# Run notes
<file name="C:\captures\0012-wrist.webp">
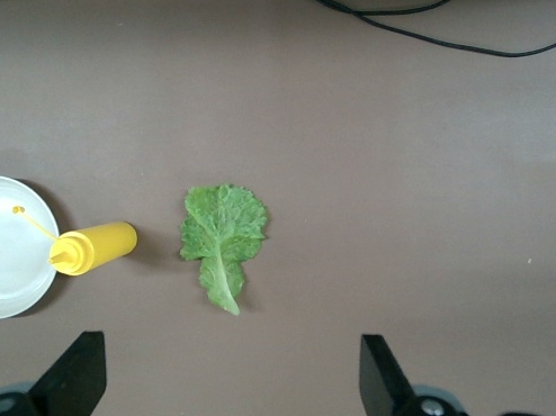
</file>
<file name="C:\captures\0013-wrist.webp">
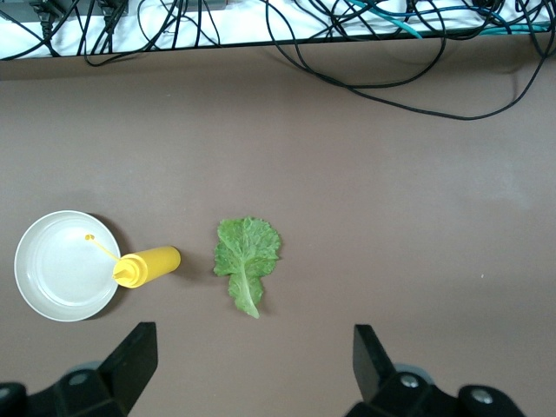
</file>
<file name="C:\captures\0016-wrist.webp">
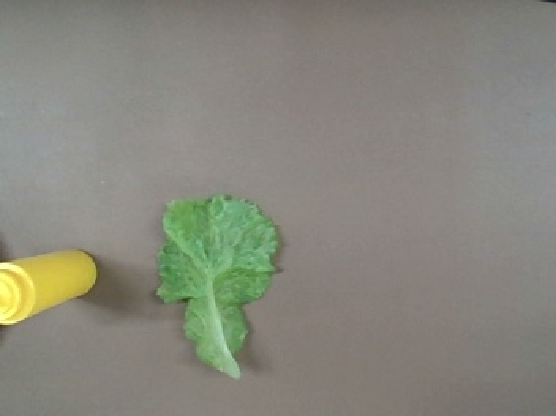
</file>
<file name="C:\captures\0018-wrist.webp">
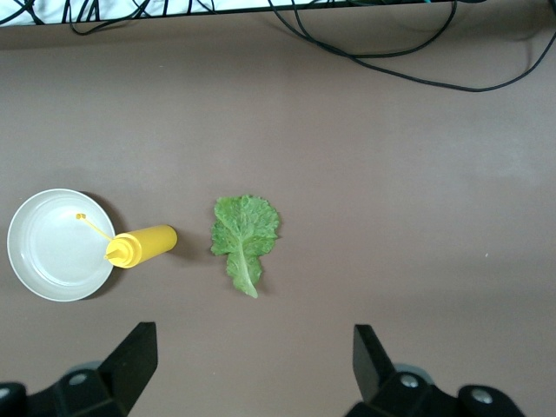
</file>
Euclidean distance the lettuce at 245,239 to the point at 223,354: 21.3 cm
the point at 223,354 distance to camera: 59.3 cm
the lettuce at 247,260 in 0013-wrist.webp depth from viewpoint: 57.7 cm
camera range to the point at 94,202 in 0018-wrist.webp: 56.8 cm
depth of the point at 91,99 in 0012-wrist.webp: 59.3 cm
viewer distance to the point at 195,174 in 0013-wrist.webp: 60.6 cm
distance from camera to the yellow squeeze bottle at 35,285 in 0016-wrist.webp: 47.7 cm
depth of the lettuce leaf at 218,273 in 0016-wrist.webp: 57.3 cm
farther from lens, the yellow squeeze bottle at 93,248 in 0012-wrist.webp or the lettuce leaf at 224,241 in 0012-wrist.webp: The lettuce leaf
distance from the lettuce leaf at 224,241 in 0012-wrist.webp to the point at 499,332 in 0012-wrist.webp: 38.1 cm
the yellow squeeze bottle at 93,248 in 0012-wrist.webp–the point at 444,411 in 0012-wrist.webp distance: 43.5 cm
